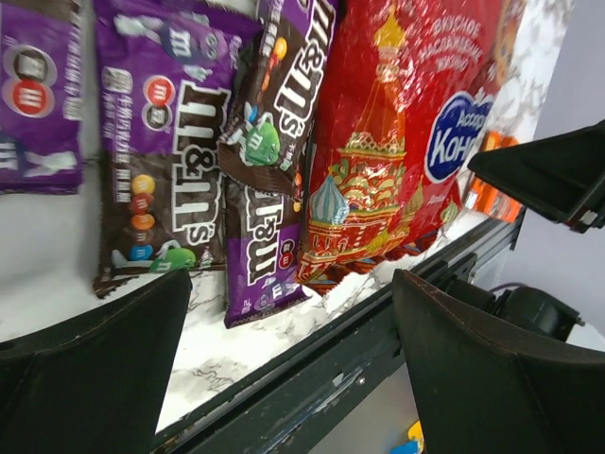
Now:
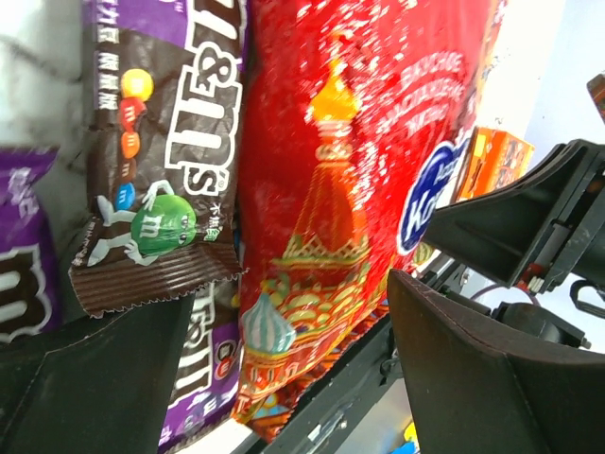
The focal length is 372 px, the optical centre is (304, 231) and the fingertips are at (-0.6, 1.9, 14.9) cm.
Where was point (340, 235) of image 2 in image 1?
[387, 133]
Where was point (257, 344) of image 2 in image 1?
[320, 216]
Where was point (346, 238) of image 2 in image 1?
[390, 136]
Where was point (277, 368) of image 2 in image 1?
[332, 238]
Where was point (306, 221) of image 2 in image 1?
[365, 121]
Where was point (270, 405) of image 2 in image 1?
[322, 279]
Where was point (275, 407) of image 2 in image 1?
[326, 280]
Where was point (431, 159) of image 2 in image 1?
[453, 100]
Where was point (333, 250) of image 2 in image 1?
[381, 145]
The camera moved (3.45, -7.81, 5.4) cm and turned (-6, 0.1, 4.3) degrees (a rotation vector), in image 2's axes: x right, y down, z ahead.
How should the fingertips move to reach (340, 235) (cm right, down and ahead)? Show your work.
Same point in image 1: (387, 133)
Lens distortion: small
Corrected for the turn = (387, 133) rotated by (6, -0.1, -4.3) degrees = (380, 84)
Parallax in y = 84 - 235 = -151 px
Pixels from centre = 84 - 231 = -147 px
Depth = (focal length · move down - pixels from centre · move ahead) / parallax = (372 · (-7.81) - (-147) · 5.4) / (-151) = (-2905.32 - (-793.8)) / (-151) = -2111.52 / (-151) = 14.0 cm
Right of the camera = (x - centre x) · depth / focal length = (340 - 304) · 14.0 / 372 = 1.4 cm
Down from the camera = (y - centre y) · depth / focal length = (235 - 231) · 14.0 / 372 = 0.2 cm
From the fingertips = (right, down, depth) - fingertips = (1.4, 0.2, 14.0) - (-0.6, 1.9, 14.9) = (2.0, -1.7, -0.9) cm
Between the fingers? maybe
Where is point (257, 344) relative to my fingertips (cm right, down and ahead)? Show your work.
Same point in image 1: (320, 216)
Lens distortion: small
Corrected for the turn = (320, 216) rotated by (6, -0.1, -4.3) degrees = (317, 176)
Parallax in y = 176 - 344 = -168 px
Pixels from centre = 176 - 231 = -55 px
Depth = (focal length · move down - pixels from centre · move ahead) / parallax = (372 · (-7.81) - (-55) · 5.4) / (-168) = (-2905.32 - (-297)) / (-168) = -2608.32 / (-168) = 15.5 cm
Right of the camera = (x - centre x) · depth / focal length = (257 - 304) · 15.5 / 372 = -2.0 cm
Down from the camera = (y - centre y) · depth / focal length = (344 - 231) · 15.5 / 372 = 4.7 cm
From the fingertips = (right, down, depth) - fingertips = (-2.0, 4.7, 15.5) - (-0.6, 1.9, 14.9) = (-1.4, 2.8, 0.6) cm
Between the fingers? no
